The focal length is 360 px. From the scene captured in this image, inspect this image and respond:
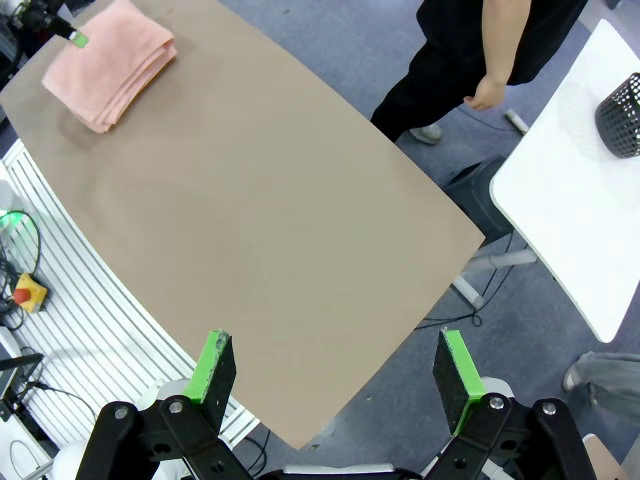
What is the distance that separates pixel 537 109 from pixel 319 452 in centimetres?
234.6

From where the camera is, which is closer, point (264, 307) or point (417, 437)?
point (264, 307)

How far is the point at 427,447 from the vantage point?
1.575 metres

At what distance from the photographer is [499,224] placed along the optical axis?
1.253 meters

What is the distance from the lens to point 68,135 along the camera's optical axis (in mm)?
664

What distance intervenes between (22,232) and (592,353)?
8.482ft

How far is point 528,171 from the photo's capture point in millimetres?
783

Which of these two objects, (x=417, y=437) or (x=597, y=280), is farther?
(x=417, y=437)

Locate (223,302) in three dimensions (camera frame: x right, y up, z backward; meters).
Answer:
(-0.186, -0.106, -0.665)

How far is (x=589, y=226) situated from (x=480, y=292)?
0.967 m

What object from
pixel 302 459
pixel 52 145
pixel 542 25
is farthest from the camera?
pixel 302 459

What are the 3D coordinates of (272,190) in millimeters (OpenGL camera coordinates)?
(-96, 110, -701)

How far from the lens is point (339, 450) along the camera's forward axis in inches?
60.39

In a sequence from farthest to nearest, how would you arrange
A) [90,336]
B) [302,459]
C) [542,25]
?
[302,459]
[90,336]
[542,25]

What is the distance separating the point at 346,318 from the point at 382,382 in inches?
41.87

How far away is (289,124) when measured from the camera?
72.2cm

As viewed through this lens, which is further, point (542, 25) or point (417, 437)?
point (417, 437)

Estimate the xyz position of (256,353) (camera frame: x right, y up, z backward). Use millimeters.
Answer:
(-123, -203, -660)

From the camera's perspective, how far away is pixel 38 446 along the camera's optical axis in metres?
0.634

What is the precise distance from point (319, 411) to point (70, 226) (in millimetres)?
752

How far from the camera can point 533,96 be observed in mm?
1918

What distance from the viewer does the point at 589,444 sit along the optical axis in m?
0.834

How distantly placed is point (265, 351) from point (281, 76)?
0.578 meters
